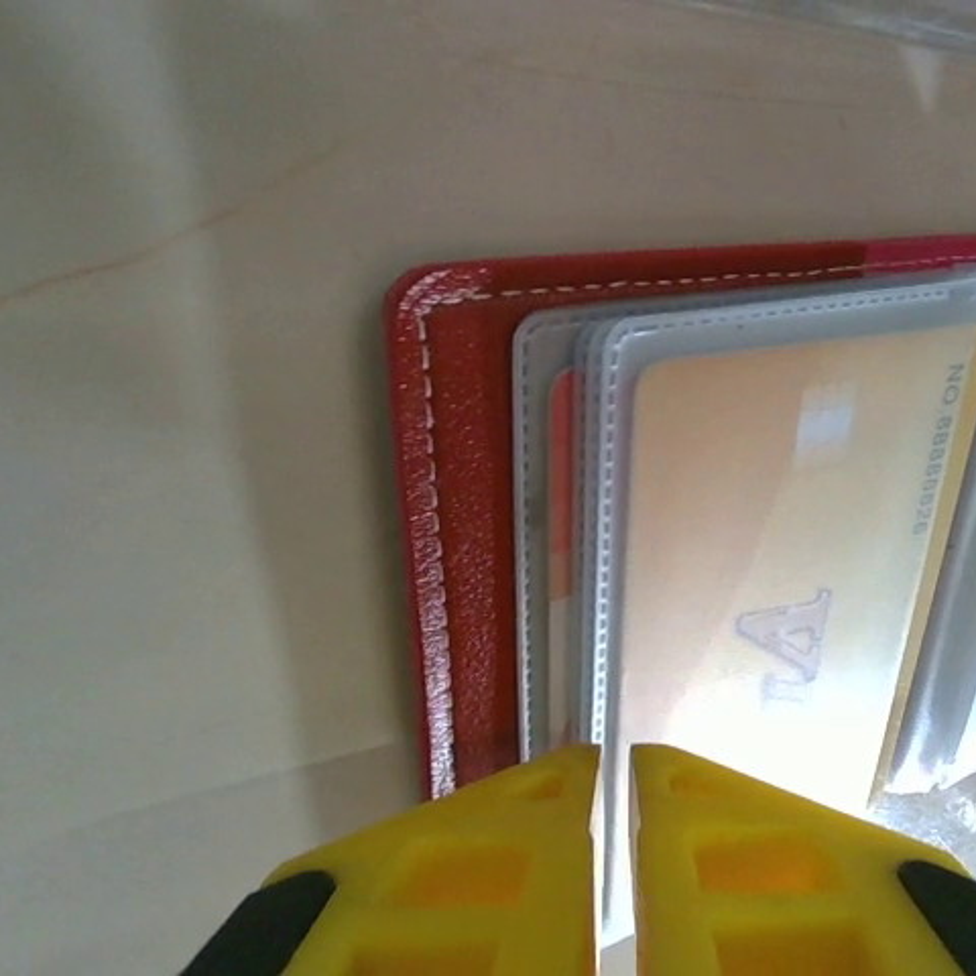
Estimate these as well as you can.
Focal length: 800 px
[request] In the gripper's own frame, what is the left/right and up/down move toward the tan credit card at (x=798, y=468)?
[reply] right: 0.021 m, up: 0.034 m
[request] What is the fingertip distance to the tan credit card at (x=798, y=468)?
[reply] roughly 0.042 m
